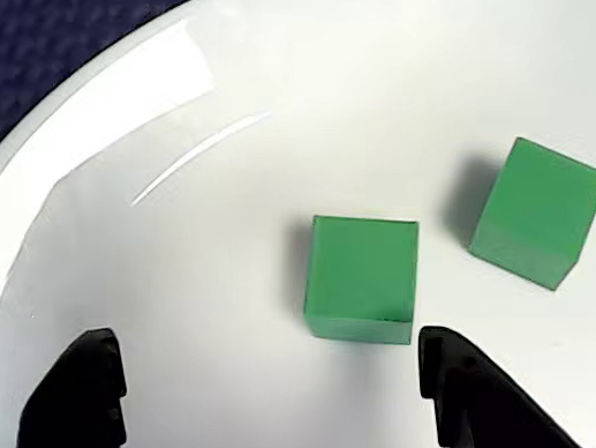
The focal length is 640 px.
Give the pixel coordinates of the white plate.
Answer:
(270, 87)

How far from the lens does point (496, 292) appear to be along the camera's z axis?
0.150 metres

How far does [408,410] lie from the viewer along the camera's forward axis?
14.3cm

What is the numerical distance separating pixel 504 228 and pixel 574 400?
47mm

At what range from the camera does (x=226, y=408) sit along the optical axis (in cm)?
14.9

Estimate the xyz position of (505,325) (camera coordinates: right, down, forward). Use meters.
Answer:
(0.050, 0.025, 0.146)

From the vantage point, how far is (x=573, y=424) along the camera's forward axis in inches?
5.22

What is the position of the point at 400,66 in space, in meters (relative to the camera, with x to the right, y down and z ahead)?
(0.029, -0.045, 0.175)

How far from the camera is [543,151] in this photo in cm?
13.8

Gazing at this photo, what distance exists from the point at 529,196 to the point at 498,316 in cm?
3.2

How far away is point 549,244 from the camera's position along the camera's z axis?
13.0cm

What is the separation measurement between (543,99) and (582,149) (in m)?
0.019

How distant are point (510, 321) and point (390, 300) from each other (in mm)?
36

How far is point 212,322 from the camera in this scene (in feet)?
0.517

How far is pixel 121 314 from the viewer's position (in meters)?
0.160
